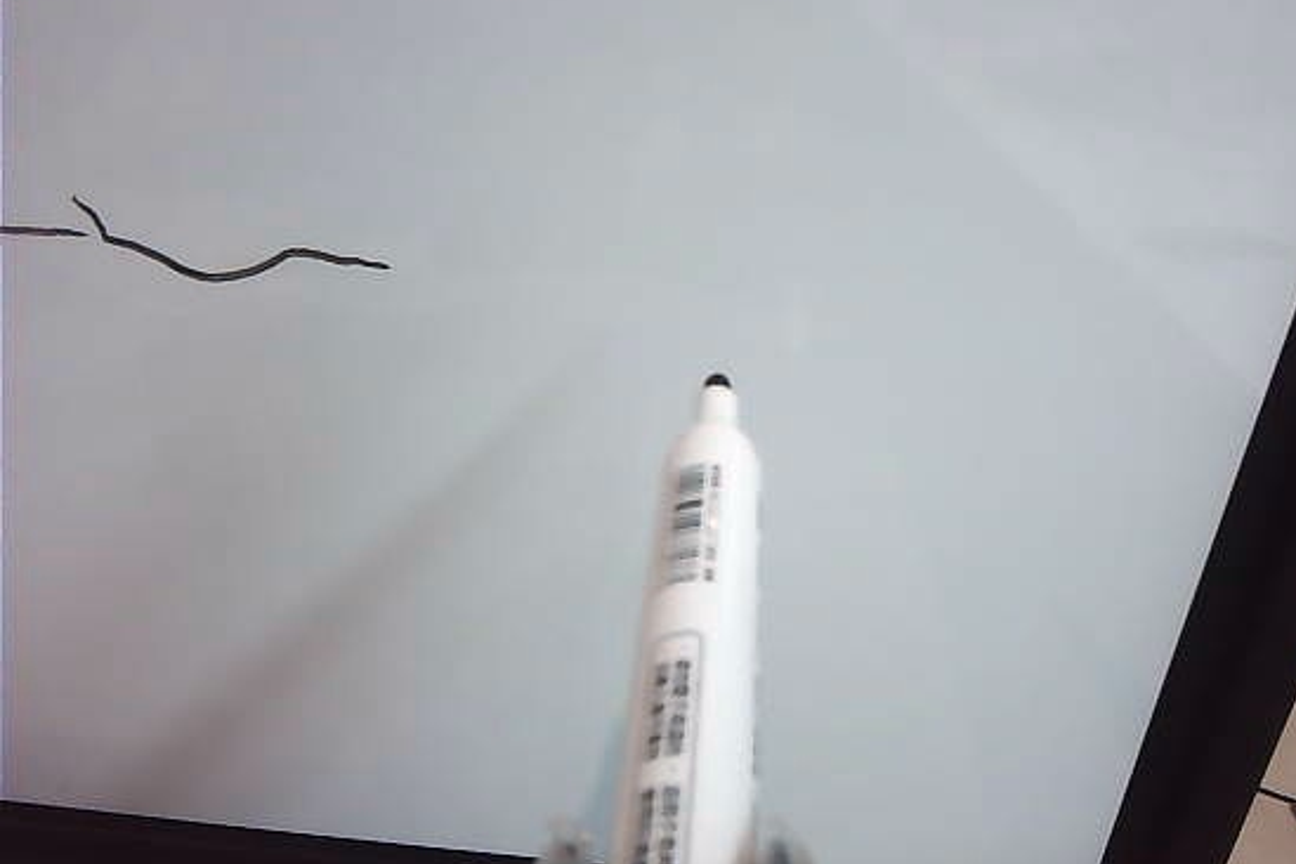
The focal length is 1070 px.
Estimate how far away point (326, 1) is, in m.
0.28
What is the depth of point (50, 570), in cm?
35.7
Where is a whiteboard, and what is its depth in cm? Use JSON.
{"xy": [711, 100], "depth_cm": 28.5}
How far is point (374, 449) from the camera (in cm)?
33.4
